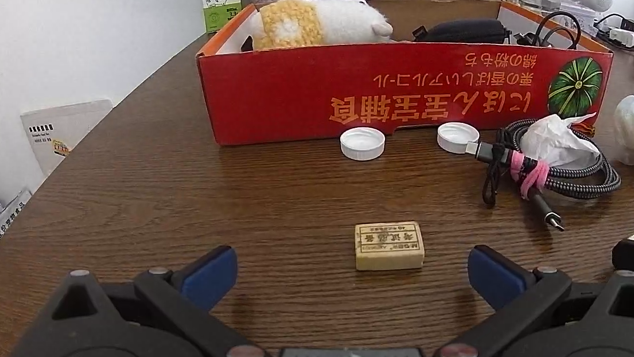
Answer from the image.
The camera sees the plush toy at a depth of 10.7 in.
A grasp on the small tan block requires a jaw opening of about 1.2 in.
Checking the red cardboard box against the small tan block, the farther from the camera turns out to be the red cardboard box.
